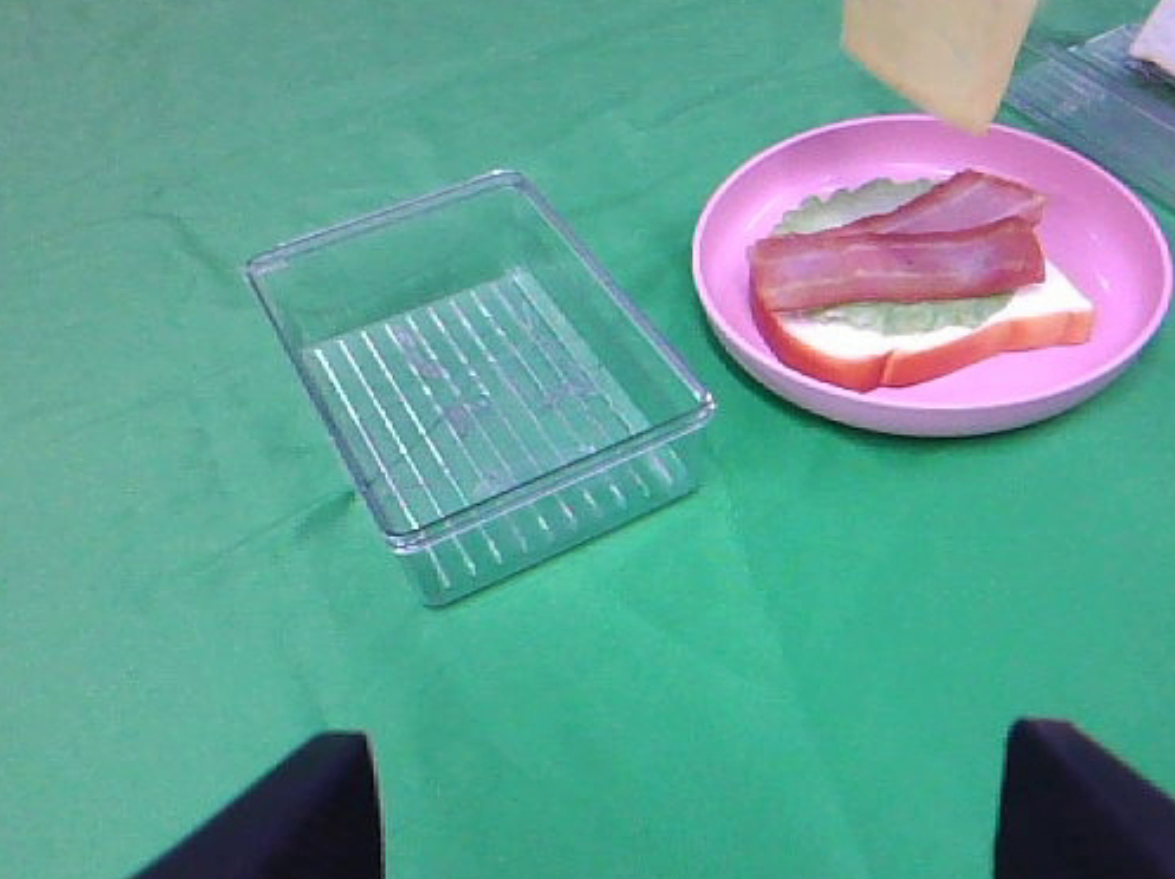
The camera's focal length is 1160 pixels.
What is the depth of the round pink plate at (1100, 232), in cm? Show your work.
Physical span ≈ 20.7 cm
Edges: (696, 275), (1171, 275)
Span in the image = 1171 - 696 = 475 px
Depth = focal length × physical span / span in the image = 1160 × 20.7 / 475 = 50.6 cm
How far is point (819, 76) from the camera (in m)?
0.684
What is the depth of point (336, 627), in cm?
43.9
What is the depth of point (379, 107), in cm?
68.1
